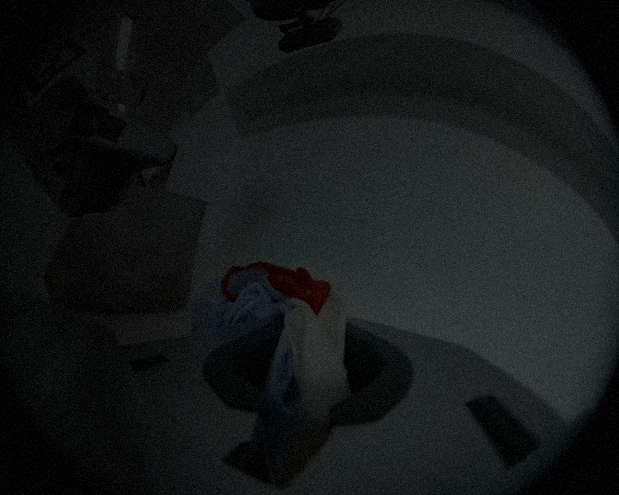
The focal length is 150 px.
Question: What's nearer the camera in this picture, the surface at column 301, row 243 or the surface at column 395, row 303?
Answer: The surface at column 395, row 303.

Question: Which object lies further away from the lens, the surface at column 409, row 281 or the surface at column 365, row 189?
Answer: The surface at column 365, row 189.

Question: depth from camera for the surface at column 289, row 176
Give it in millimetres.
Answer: 394 millimetres.

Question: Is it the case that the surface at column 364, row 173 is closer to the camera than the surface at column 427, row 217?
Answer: No.

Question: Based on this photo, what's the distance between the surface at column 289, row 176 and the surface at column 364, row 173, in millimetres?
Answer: 207 millimetres.

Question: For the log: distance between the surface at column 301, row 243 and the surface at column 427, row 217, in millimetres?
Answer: 288 millimetres.

